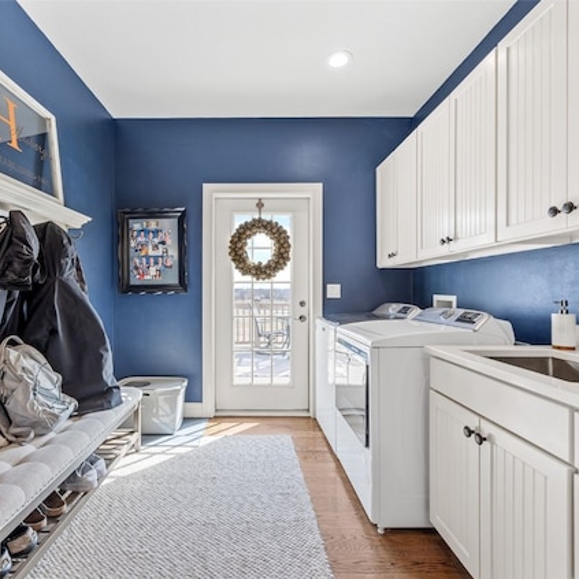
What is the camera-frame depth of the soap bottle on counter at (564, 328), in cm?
159.0
